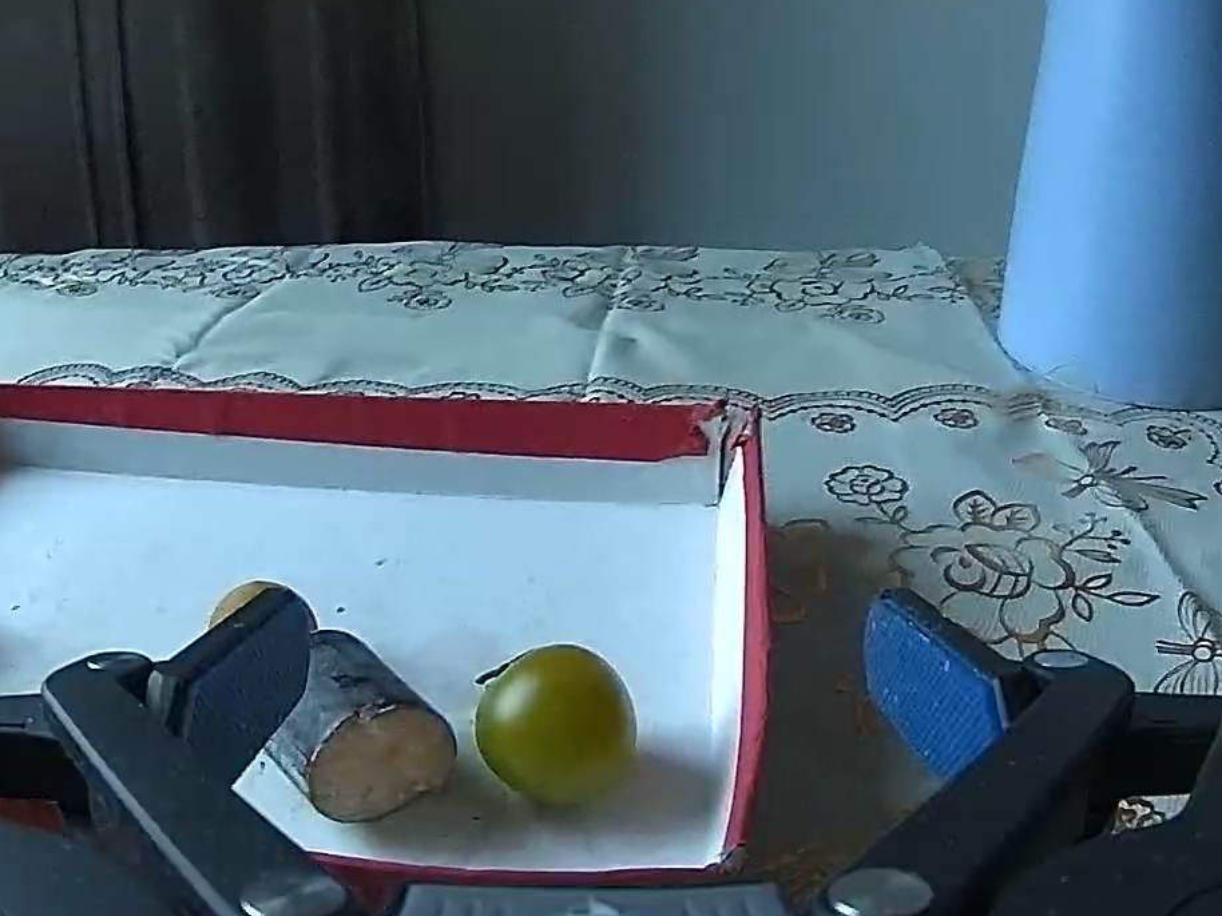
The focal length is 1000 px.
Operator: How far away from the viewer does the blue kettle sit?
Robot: 0.399m
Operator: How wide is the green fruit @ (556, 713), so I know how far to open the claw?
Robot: 0.034m
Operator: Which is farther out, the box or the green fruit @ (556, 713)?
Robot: The box
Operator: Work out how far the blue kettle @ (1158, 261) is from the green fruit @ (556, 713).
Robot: 0.351m
